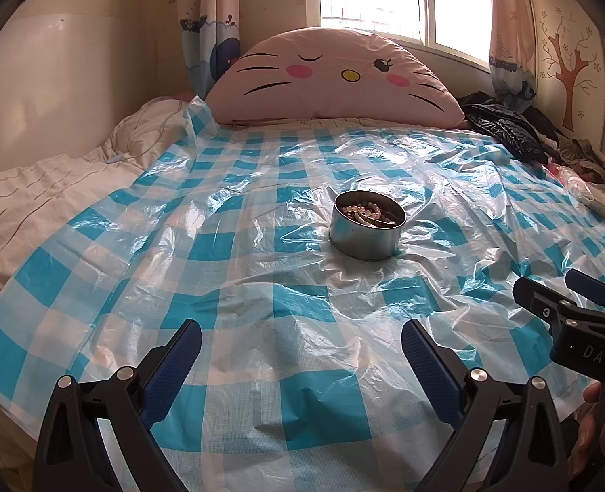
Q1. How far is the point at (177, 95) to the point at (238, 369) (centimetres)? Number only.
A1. 107.9

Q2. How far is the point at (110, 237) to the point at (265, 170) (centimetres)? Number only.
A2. 36.2

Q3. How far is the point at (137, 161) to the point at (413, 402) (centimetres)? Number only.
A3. 72.4

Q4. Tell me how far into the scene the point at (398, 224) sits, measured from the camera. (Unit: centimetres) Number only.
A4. 30.8

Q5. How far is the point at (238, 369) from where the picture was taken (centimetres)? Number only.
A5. 16.9

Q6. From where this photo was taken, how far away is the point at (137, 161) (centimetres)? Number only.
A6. 52.6

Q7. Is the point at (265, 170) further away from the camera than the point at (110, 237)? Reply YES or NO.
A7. YES

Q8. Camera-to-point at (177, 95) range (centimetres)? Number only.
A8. 80.9

